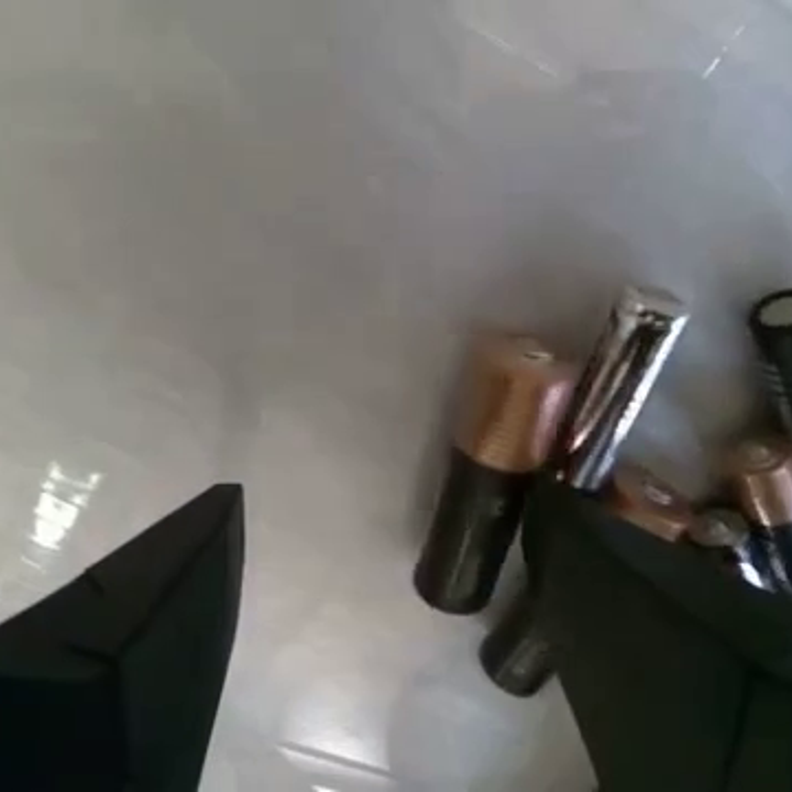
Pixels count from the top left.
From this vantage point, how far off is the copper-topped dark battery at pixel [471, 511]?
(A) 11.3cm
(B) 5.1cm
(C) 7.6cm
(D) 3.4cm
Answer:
A
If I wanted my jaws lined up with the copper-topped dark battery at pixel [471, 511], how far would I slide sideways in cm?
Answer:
1.3cm right.
